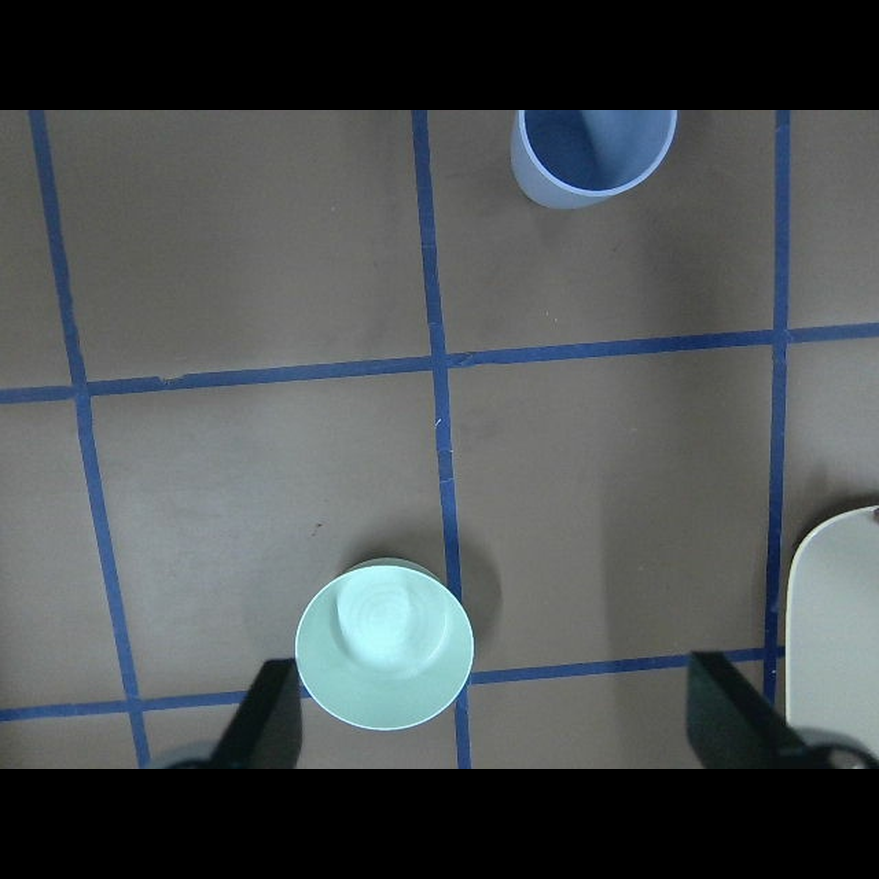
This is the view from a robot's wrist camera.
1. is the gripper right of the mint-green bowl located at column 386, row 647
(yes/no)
Yes.
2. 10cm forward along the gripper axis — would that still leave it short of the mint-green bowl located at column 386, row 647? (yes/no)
Yes.
